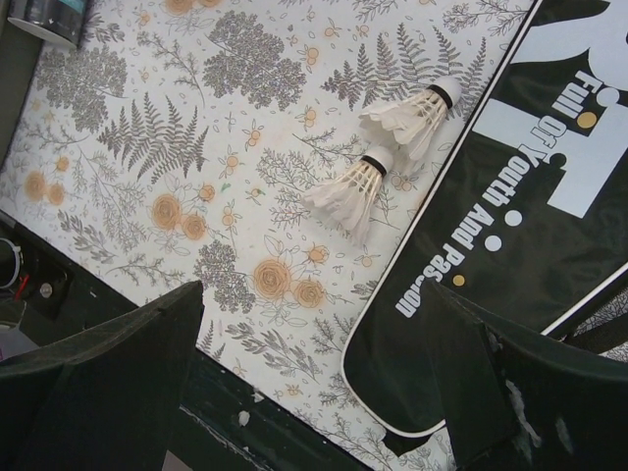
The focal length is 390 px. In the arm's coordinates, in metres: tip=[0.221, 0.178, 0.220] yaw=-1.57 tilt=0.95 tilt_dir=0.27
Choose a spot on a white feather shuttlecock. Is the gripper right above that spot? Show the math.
White feather shuttlecock: pixel (340, 201)
Going straight down, the gripper lands at: (390, 268)
Error right in the image ≈ -0.032 m
Error up in the image ≈ 0.054 m
Image right, in the arm's axes = (cos(yaw), sin(yaw)) = (cos(-1.57), sin(-1.57)) = (0.001, -1.000)
Image up, in the arm's axes = (-sin(yaw), cos(yaw)) = (1.000, 0.001)
Move = error right * image right + error up * image up = -0.032 * (0.001, -1.000) + 0.054 * (1.000, 0.001) = (0.054, 0.032) m
New position = tip + move = (0.221, 0.178) + (0.054, 0.032) = (0.275, 0.210) m
Distance to move = sqrt(0.054^2 + 0.032^2) = 0.063 m
Lined up (within 0.02 m)? 0.063 >= 0.02, so no
